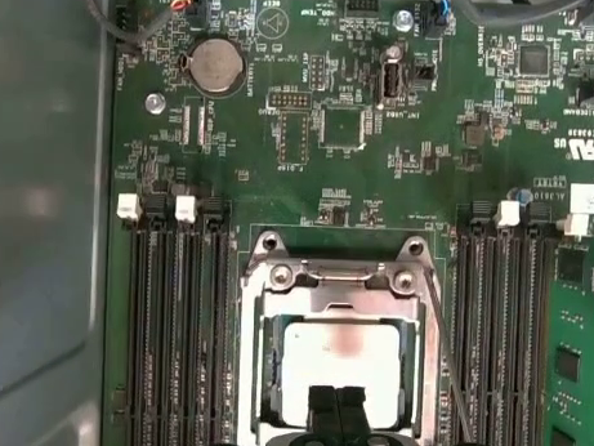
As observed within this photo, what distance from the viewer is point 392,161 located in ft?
0.643

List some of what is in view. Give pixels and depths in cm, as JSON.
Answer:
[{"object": "grey case wall", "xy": [3, 219], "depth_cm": 13.5}, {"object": "cpu cover", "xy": [336, 277], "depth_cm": 19.1}]

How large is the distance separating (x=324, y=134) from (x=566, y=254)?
9.8 centimetres

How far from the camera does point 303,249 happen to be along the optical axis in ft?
0.647

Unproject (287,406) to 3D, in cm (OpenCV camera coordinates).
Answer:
(-0.3, 6.8, 19.0)

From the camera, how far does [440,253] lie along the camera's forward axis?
196mm

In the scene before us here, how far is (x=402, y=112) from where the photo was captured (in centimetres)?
19.6

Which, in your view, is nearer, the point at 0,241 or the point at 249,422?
the point at 0,241

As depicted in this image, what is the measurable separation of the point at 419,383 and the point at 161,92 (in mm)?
150

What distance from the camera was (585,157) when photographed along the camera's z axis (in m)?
0.194

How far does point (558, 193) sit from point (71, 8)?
0.614 feet

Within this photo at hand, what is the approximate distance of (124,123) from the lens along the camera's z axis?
0.649 ft

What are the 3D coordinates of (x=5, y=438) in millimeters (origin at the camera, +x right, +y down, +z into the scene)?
(-79, 59, 141)

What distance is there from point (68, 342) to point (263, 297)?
69 mm

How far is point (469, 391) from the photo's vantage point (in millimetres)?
195

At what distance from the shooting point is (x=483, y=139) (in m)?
0.195

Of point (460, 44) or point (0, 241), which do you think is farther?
point (460, 44)
